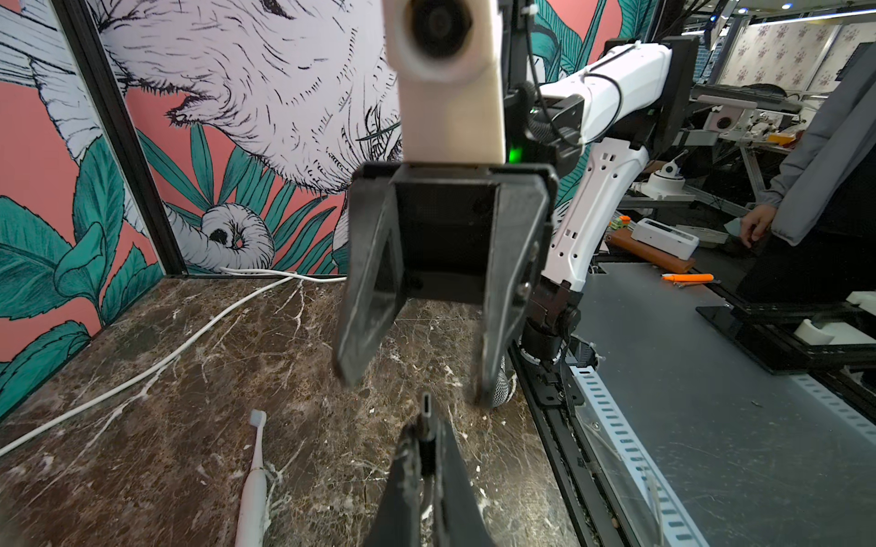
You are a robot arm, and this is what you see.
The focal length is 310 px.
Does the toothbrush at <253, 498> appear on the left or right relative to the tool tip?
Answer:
left
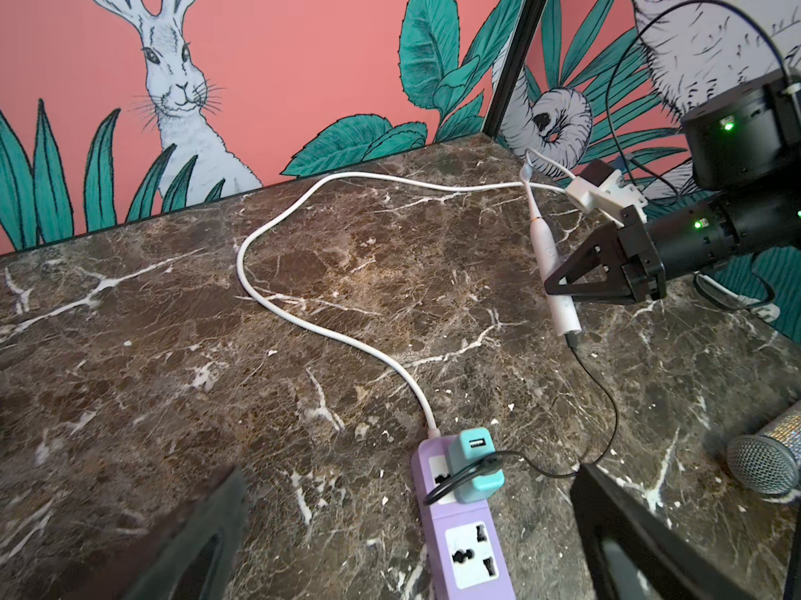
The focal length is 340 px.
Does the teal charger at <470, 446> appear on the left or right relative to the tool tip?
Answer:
right
